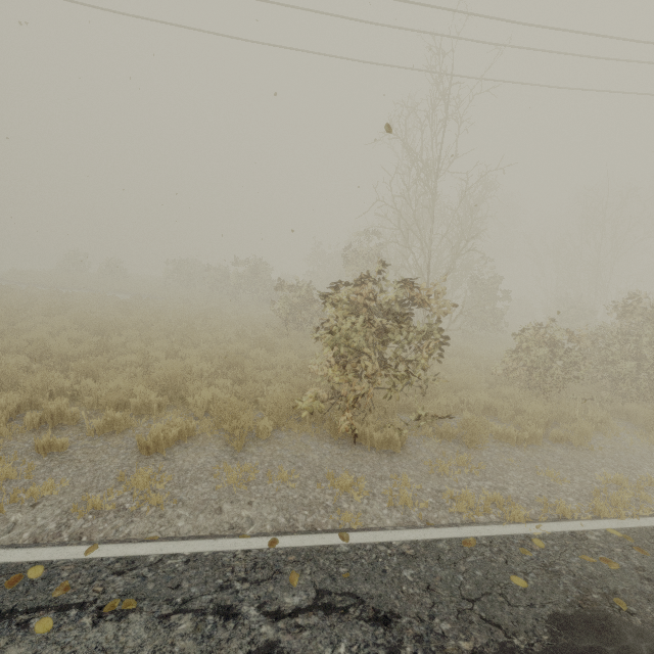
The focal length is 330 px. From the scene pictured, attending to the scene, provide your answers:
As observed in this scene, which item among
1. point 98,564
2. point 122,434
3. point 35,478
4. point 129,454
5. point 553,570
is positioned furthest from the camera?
point 122,434

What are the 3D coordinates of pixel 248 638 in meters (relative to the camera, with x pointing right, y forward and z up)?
(-0.60, 2.52, -2.40)

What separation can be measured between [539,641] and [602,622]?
0.74 meters

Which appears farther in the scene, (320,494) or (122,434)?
(122,434)

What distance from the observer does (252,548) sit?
3389 mm

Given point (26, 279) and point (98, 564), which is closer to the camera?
point (98, 564)

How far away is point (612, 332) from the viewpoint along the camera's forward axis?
1032 centimetres

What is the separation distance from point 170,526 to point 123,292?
26.6 metres

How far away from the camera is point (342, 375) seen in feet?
18.2

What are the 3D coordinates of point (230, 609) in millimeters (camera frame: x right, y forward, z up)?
(-806, 2729, -2358)

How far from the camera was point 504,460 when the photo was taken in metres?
5.96

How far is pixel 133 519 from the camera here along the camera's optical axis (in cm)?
376

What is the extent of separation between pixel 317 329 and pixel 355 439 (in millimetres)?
2286

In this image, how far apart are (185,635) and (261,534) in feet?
3.82

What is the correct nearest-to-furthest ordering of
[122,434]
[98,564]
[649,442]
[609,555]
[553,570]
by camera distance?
1. [98,564]
2. [553,570]
3. [609,555]
4. [122,434]
5. [649,442]

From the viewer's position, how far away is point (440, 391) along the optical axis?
8.17m

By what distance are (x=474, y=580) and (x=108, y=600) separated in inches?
131

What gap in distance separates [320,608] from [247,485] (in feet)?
6.78

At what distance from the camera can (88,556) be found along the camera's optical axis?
10.2 feet

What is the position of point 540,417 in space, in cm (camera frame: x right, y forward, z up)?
(482, 740, -205)

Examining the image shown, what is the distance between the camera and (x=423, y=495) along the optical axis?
4762mm

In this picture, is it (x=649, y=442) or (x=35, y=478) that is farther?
(x=649, y=442)
